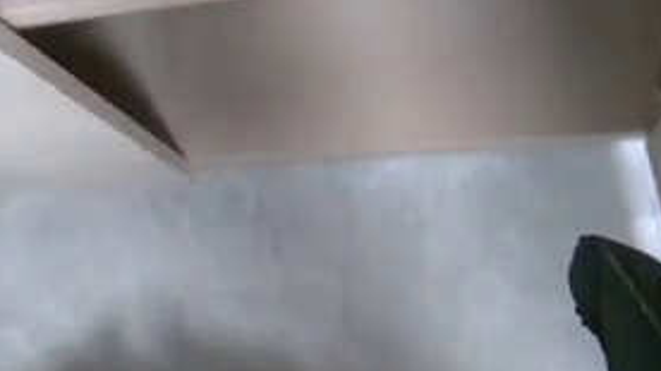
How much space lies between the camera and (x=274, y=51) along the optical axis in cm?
68.3

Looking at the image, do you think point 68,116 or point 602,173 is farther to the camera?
point 602,173

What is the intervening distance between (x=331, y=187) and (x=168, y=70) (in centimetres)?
19.8

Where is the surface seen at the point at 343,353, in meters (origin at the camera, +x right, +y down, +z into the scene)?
(0.012, 0.160, 0.748)

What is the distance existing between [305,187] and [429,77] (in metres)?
0.192

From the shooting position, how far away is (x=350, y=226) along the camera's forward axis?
772 mm

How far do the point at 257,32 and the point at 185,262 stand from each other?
0.252 meters

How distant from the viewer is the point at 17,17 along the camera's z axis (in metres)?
0.428

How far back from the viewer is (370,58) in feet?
2.187

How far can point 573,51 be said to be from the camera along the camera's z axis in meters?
0.634

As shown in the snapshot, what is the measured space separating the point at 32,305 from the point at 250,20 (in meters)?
0.400

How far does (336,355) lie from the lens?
74.9cm

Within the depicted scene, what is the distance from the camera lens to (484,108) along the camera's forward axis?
64.1 centimetres

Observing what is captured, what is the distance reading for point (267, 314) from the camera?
0.771 meters

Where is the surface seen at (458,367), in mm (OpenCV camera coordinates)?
(115, 166, 723)

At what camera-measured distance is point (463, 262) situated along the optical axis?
0.743 metres

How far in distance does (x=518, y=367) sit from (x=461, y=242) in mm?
123

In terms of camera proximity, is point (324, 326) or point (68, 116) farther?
point (324, 326)

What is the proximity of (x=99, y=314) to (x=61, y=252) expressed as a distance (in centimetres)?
8.4

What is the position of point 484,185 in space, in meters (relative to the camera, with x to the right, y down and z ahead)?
(0.139, 0.002, 0.754)
